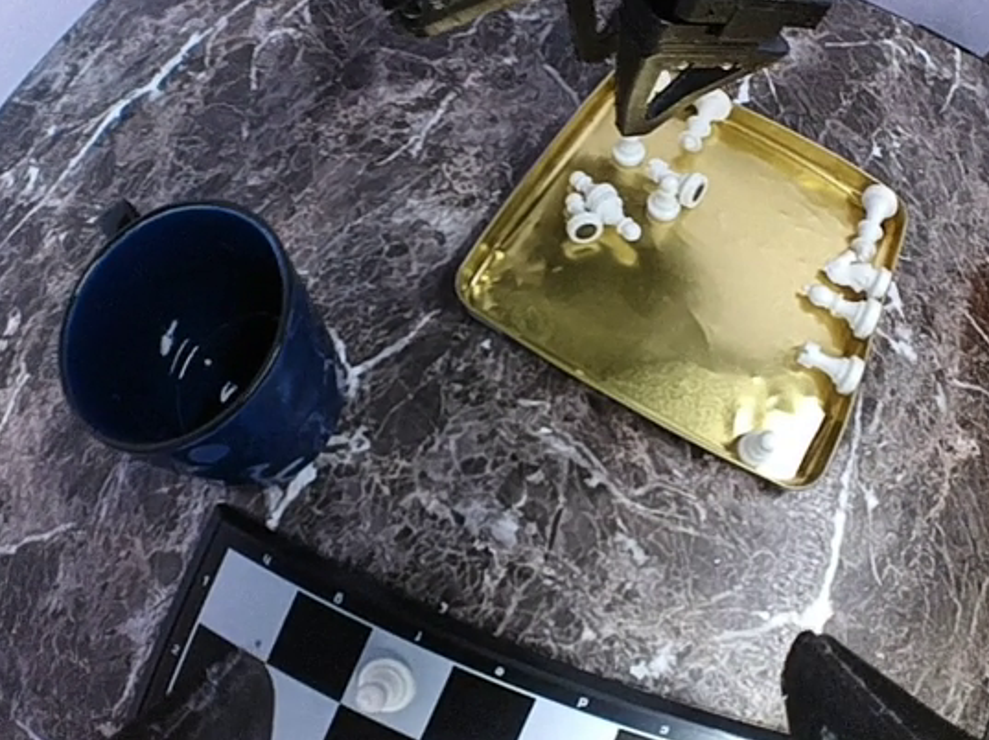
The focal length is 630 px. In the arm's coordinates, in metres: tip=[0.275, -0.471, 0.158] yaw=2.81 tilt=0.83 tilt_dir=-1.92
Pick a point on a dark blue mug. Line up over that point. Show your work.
Dark blue mug: pixel (192, 339)
Where the gripper would land: (521, 647)
Error right in the image ≈ -0.137 m
Error up in the image ≈ 0.116 m
Image right, in the arm's axes = (cos(yaw), sin(yaw)) = (cos(2.81), sin(2.81)) = (-0.946, 0.326)
Image up, in the arm's axes = (-sin(yaw), cos(yaw)) = (-0.326, -0.946)
Move = error right × image right + error up × image up = -0.137 × (-0.946, 0.326) + 0.116 × (-0.326, -0.946) = (0.092, -0.154) m
New position = tip + move = (0.275, -0.471) + (0.092, -0.154) = (0.367, -0.625) m
Length of the move = √(0.092² + (-0.154)²) = 0.179 m
Lined up before the move (within 0.02 m)? 0.179 ≥ 0.02, so no
